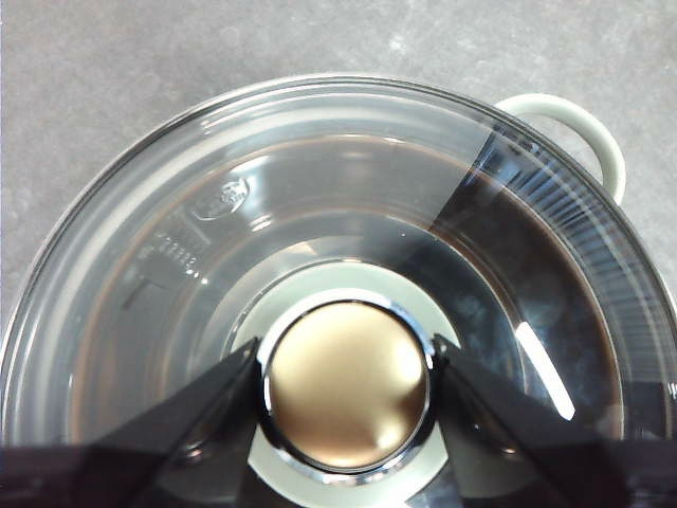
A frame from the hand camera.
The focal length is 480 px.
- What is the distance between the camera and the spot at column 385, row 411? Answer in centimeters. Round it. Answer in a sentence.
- The camera is separated from the spot at column 385, row 411 by 13 centimeters.
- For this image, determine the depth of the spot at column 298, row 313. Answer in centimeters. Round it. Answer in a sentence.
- In camera coordinates, the spot at column 298, row 313 has a depth of 14 centimeters.
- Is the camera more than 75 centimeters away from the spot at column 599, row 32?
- Nope.
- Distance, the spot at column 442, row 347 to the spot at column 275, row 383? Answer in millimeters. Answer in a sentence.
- Between the spot at column 442, row 347 and the spot at column 275, row 383, the distance is 50 millimeters.
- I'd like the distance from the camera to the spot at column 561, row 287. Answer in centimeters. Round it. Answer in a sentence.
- The camera is separated from the spot at column 561, row 287 by 20 centimeters.
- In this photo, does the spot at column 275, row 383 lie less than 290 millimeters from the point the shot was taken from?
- Yep.
